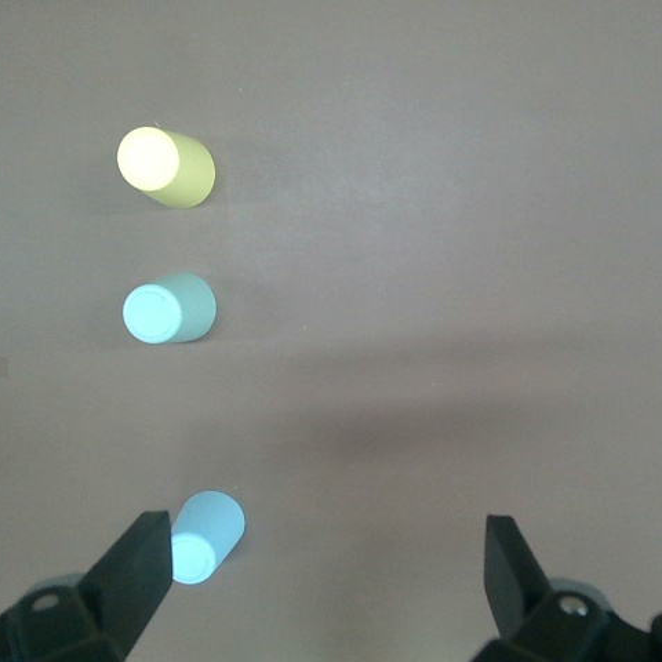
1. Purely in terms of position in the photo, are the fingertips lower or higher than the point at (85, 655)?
higher
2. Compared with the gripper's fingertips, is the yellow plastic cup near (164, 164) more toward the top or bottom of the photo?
top
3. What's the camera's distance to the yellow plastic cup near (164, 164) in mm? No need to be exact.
~484mm
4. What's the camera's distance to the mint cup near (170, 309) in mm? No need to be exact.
~502mm
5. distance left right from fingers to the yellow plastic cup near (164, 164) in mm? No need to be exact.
left by 172mm
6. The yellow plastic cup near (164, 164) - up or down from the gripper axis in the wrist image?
up
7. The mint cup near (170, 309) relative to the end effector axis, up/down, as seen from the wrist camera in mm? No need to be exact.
up by 42mm
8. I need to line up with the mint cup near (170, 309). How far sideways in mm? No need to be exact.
left by 173mm
